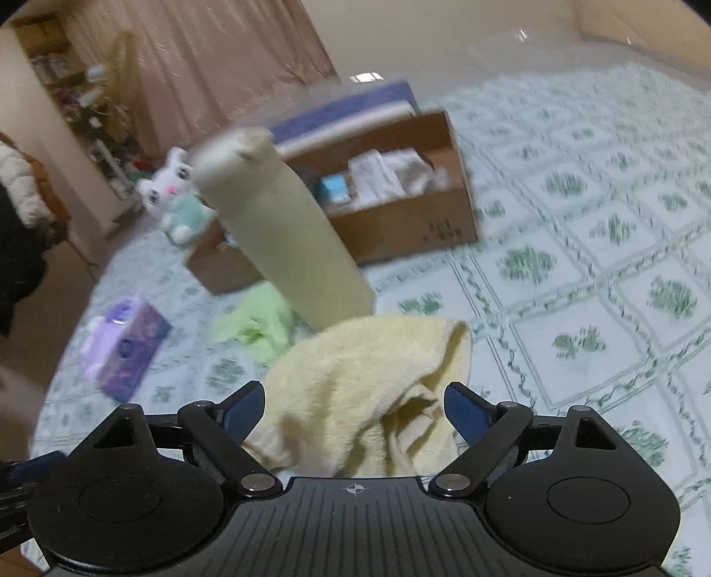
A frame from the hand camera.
Operator: Range to pixel (290, 433)? No need to be exact.
Robot: 17 cm.
Operator: From where the camera stands, is pixel (483, 336) or pixel (325, 421) closer?
Robot: Pixel (325, 421).
Operator: What is the distance between the camera and pixel (206, 93)? No need to be exact.
Robot: 164 cm.
Operator: Along the viewing direction, how far away is pixel (96, 371)? No need to be exact.
Robot: 31 cm.
